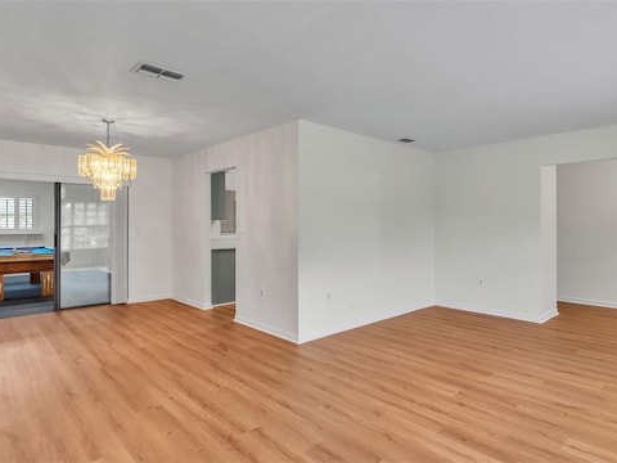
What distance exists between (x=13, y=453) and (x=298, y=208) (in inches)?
120

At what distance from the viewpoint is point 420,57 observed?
268 cm

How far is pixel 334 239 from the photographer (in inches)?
187

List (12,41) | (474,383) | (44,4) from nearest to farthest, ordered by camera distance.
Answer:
(44,4) → (12,41) → (474,383)

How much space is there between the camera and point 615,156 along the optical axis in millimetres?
4526

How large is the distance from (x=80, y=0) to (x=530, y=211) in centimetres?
541

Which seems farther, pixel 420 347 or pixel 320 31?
pixel 420 347

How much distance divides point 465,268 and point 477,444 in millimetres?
4001

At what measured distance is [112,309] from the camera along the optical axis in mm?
6027

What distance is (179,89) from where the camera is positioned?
3.32 m

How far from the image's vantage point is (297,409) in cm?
278

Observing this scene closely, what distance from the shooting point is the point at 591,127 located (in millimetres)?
4622

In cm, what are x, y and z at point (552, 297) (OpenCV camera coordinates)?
(348, 95, 551)

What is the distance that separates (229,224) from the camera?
22.5 ft

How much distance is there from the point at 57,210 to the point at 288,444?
543 cm

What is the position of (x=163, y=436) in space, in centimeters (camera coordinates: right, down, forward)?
(-90, 128, 243)

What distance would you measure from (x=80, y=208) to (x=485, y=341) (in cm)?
618

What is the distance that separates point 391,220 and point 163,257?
3995 mm

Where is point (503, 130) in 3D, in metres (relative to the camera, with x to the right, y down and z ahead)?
(2.43, -1.26, 4.81)

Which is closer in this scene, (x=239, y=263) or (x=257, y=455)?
(x=257, y=455)

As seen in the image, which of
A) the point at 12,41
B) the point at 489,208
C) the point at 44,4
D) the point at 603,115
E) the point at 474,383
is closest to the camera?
the point at 44,4

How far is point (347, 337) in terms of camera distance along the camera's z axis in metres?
4.56
